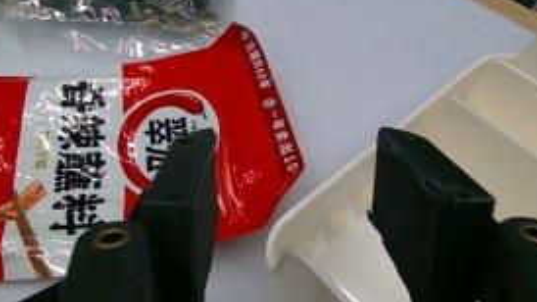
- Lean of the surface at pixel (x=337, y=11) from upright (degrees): 90
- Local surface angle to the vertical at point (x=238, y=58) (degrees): 59
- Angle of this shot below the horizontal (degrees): 53
